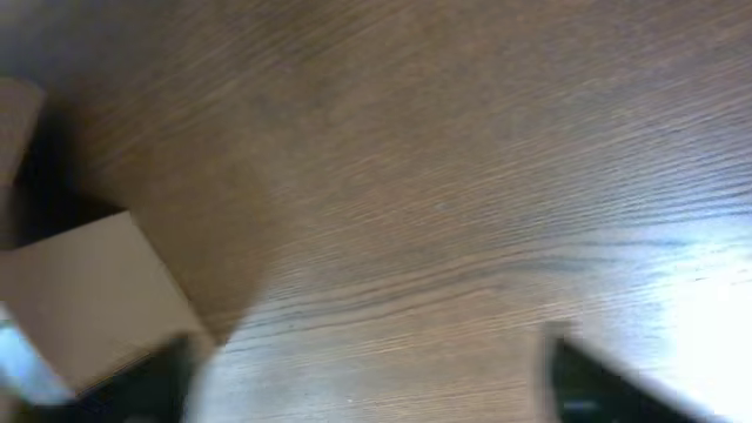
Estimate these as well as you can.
Input: Robot, how far forward along the gripper's pointing direction is the container @ [81, 293] from your fingertips?
Options: 70mm | 39mm | 125mm
Output: 125mm
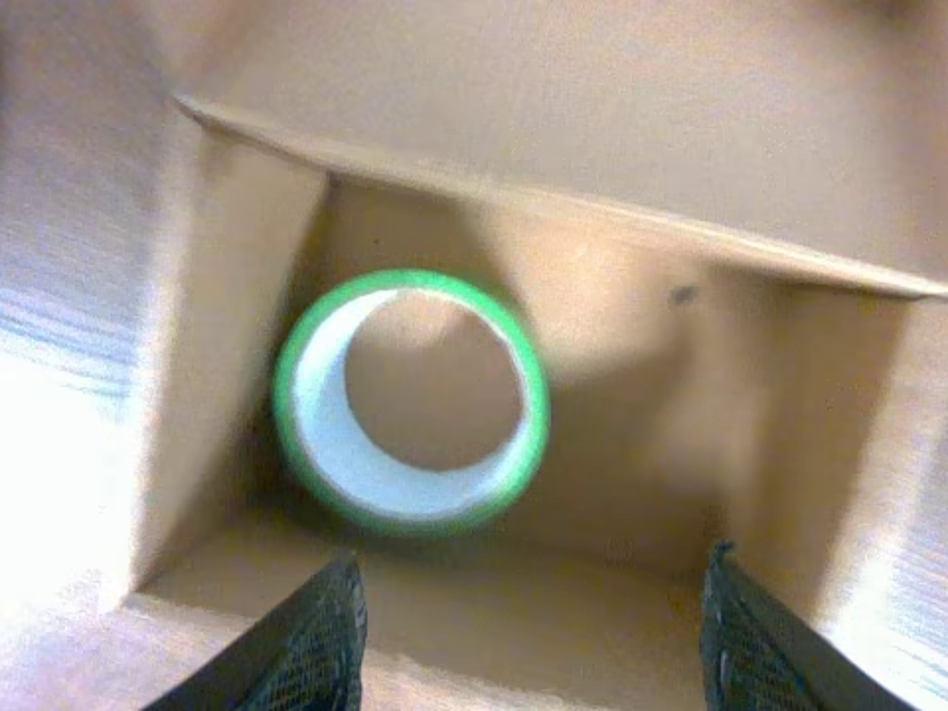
Input: Robot, how far forward along the gripper's pointing direction is the roll @ [411, 401] from your fingertips?
Options: 157mm | 264mm
Output: 157mm
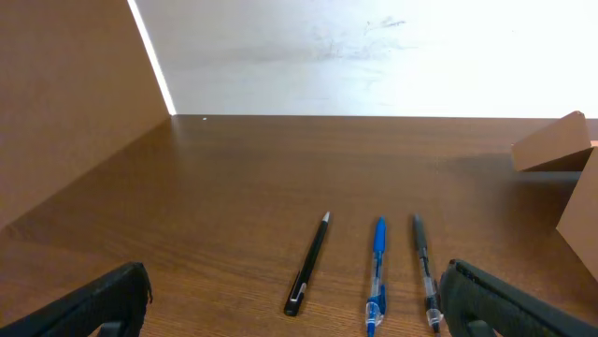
Input: Robot, how far forward along the gripper's pointing direction is the pens from your fingertips?
Options: 325mm | 166mm | 636mm
Output: 166mm
